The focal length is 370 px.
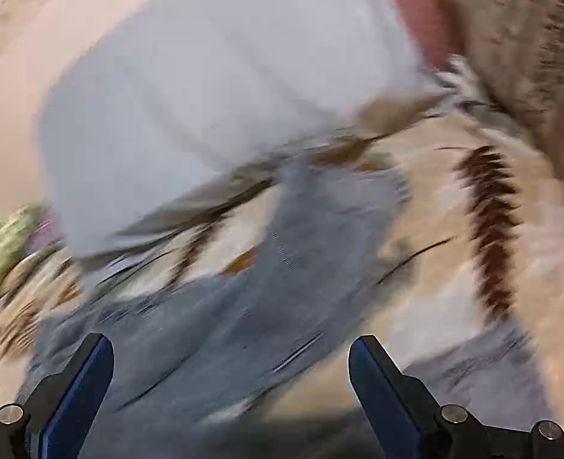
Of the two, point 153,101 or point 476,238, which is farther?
point 153,101

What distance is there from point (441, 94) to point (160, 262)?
1.549 feet

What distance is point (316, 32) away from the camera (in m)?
0.454

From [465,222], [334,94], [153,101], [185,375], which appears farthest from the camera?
[153,101]

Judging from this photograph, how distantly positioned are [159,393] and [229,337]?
79mm

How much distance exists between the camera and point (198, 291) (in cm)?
38.6

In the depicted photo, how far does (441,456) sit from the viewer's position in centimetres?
6.6

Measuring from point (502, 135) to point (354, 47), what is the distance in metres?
0.219

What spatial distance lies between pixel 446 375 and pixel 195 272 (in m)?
0.336

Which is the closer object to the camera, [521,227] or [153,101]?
[521,227]

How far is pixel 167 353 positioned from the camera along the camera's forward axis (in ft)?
1.092

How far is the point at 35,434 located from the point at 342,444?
0.216 m

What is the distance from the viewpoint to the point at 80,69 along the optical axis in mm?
550

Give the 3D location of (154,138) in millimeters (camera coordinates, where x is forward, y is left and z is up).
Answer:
(500, 181, 132)

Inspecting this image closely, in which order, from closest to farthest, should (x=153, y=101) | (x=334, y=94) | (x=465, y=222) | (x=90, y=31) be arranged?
(x=465, y=222) → (x=334, y=94) → (x=153, y=101) → (x=90, y=31)

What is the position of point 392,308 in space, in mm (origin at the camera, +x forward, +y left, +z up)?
(303, -96, -66)

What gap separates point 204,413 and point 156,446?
0.048 m

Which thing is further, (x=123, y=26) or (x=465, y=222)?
(x=123, y=26)

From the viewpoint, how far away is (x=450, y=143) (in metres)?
0.408

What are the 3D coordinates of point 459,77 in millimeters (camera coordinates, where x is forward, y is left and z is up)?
(468, -267, 218)

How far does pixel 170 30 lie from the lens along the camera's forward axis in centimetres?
49.9

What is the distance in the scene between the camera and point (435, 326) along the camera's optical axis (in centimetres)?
27.1

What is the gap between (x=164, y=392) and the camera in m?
0.275
